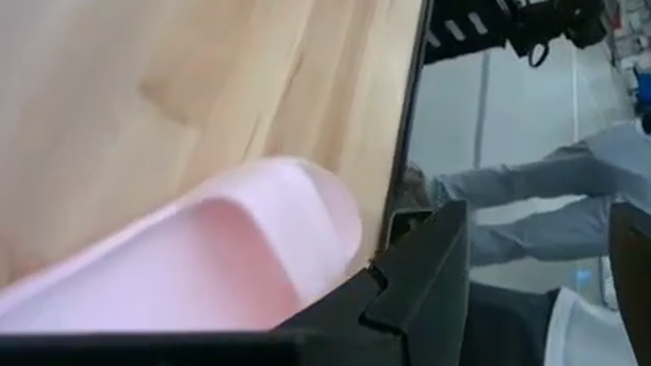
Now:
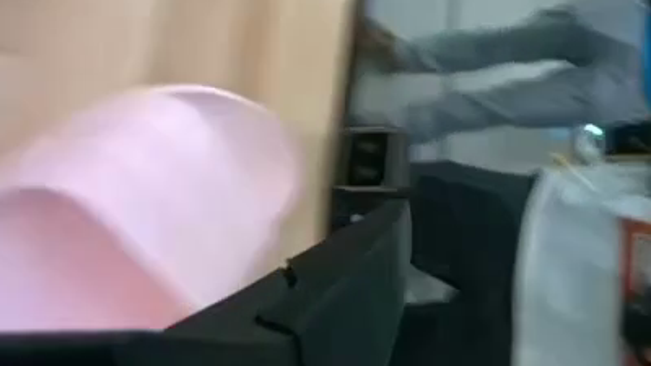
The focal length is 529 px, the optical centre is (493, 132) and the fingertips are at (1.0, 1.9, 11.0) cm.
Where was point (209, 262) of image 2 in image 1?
[311, 278]
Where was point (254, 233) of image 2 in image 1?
[337, 264]
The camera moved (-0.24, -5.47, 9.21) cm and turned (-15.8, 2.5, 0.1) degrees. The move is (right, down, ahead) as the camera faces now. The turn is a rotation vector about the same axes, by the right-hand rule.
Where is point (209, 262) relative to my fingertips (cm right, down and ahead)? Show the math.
Same point in image 1: (311, 278)
Lens distortion: small
Corrected for the turn = (311, 278) rotated by (15.8, -2.5, -0.1) degrees = (292, 130)
Parallax in y = 130 - 262 = -132 px
Pixels from centre = 130 - 132 = -2 px
Depth = (focal length × move down - pixels from centre × move ahead) / parallax = (529 × (-5.47) - (-2) × 9.21) / (-132) = (-2893.63 - (-18.42)) / (-132) = -2875.21 / (-132) = 21.8 cm
Right of the camera ≈ -11.9 cm
Down from the camera ≈ 5.4 cm
Offset = (right, down, depth) - fingertips = (-11.9, 5.4, 21.8) - (1.0, 1.9, 11.0) = (-12.9, 3.5, 10.8) cm
Between the fingers? no
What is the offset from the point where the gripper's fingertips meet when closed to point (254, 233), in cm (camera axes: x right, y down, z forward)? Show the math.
Same point in image 1: (337, 264)
Lens distortion: small
Corrected for the turn = (337, 264) rotated by (15.8, -2.5, -0.1) degrees = (317, 117)
Parallax in y = 117 - 233 = -116 px
Pixels from centre = 117 - 132 = -15 px
Depth = (focal length × move down - pixels from centre × move ahead) / parallax = (529 × (-5.47) - (-15) × 9.21) / (-116) = (-2893.63 - (-138.15)) / (-116) = -2755.48 / (-116) = 23.8 cm
Right of the camera = (x - centre x) × depth / focal length = (254 - 493) × 23.8 / 529 = -10.8 cm
Down from the camera = (y - centre y) × depth / focal length = (233 - 132) × 23.8 / 529 = 4.5 cm
Offset = (right, down, depth) - fingertips = (-10.8, 4.5, 23.8) - (1.0, 1.9, 11.0) = (-11.8, 2.6, 12.8) cm
Between the fingers? no
